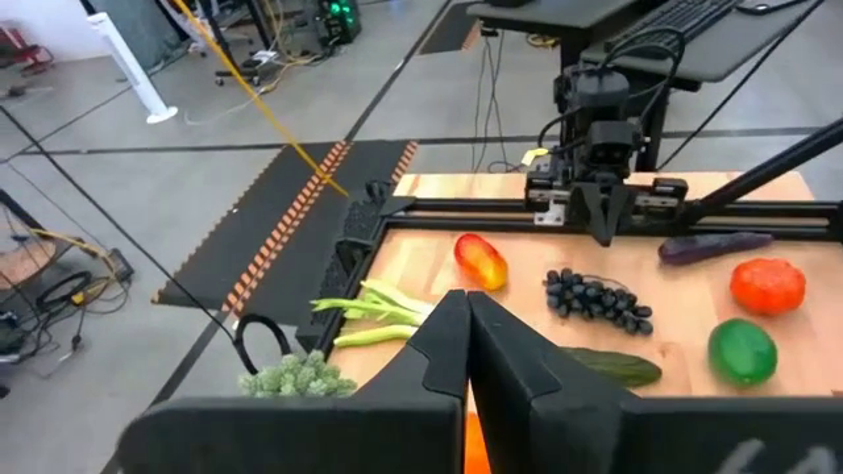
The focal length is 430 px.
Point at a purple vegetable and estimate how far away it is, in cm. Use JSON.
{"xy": [682, 250], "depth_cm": 63.4}
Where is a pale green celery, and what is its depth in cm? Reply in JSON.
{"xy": [399, 331], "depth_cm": 63.6}
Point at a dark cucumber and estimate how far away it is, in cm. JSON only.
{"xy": [625, 368], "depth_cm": 52.0}
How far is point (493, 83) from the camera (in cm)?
335.2
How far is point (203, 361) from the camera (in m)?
1.81
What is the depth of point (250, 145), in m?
3.28
